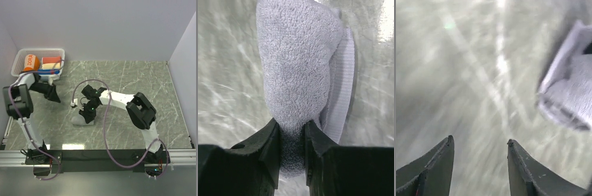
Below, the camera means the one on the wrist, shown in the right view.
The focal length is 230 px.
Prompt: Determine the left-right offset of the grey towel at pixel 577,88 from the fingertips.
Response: 101 millimeters to the right.

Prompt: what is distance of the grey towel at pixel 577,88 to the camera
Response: That's 258 millimeters.

